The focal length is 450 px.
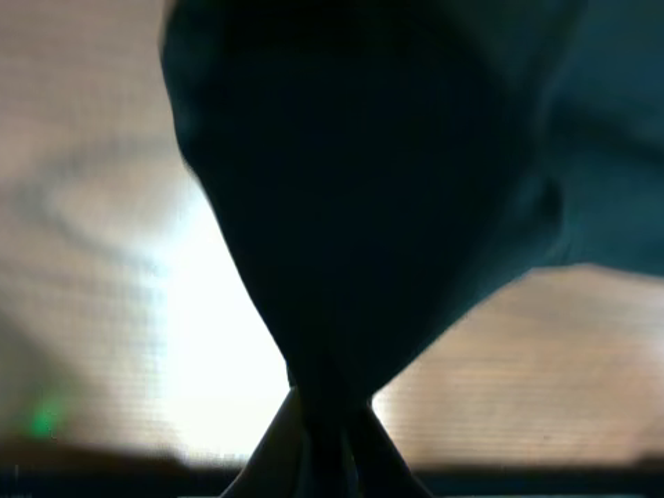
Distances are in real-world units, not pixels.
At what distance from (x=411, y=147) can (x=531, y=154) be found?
0.06 m

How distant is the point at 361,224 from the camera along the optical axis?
0.22m

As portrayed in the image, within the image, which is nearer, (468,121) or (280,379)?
(468,121)

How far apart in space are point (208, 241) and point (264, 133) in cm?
5.8

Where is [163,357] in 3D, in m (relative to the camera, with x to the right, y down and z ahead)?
(-0.090, 0.058, 0.238)

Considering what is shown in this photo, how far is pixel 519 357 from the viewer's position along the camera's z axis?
26.2 centimetres

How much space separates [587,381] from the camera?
0.903 feet

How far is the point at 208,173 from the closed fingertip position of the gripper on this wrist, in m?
0.14

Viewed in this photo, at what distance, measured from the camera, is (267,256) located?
218mm

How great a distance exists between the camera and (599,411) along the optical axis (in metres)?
0.29

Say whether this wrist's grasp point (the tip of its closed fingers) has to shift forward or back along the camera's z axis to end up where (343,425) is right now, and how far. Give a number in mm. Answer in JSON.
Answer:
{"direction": "back", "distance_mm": 20}

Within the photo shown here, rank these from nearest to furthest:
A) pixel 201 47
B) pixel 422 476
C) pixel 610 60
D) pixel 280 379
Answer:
pixel 201 47 → pixel 610 60 → pixel 280 379 → pixel 422 476

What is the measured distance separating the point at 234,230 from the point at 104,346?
9.6 centimetres

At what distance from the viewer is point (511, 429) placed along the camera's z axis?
0.28 metres

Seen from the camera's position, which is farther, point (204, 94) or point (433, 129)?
point (433, 129)

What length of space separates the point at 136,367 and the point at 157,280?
0.06 m

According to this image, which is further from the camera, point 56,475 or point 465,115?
point 56,475

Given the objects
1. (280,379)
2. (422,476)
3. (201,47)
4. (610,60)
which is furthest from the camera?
(422,476)

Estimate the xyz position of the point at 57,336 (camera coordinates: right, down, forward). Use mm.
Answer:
(-141, 45, 227)

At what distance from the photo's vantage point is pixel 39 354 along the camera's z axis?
0.755 ft

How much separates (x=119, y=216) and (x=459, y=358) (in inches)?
7.69

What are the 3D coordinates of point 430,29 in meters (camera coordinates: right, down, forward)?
(0.043, -0.096, 0.197)

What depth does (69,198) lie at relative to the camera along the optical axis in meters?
0.20

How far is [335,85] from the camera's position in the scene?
20.1 centimetres

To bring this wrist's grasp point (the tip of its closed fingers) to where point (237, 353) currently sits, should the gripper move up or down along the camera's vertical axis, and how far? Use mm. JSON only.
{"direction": "down", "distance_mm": 22}

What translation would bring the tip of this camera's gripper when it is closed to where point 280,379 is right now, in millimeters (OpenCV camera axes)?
(-27, 39, 157)

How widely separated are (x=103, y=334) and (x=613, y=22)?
0.28 meters
